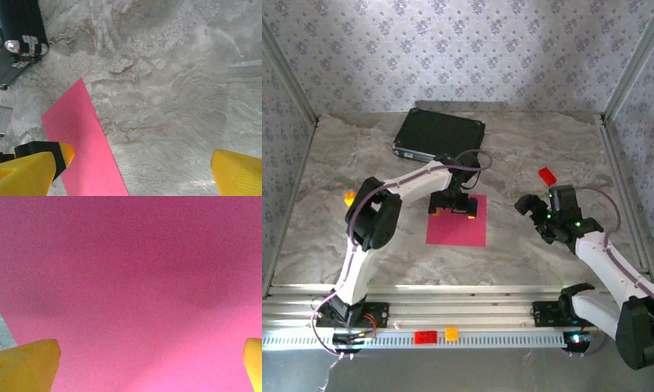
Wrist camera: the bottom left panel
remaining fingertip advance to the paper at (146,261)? 2.0 cm.
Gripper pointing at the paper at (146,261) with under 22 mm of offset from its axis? Nope.
